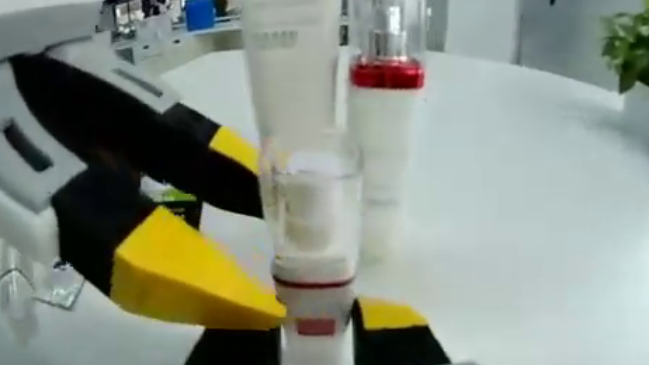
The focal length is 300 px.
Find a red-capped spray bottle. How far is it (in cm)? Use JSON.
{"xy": [387, 23], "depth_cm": 12.5}
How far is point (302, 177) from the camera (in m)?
0.075
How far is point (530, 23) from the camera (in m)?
2.149
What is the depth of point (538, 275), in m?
0.162
